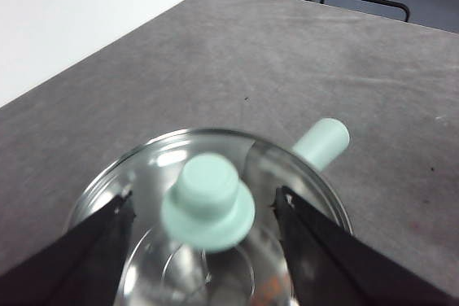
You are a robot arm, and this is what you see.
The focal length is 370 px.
### Gripper aimed at the lid at (167, 271), within 50 mm? Yes or no?
no

### Robot, how far forward along the gripper's axis is the mint-green knob at (208, 207) from your fingertips? Measure in mm. Digits only.
49

### What left/right and up/down correction puts the mint-green knob at (208, 207) dead ahead of the jaws? Measure in mm. Digits only. Positive means right and up.
[1, -38]

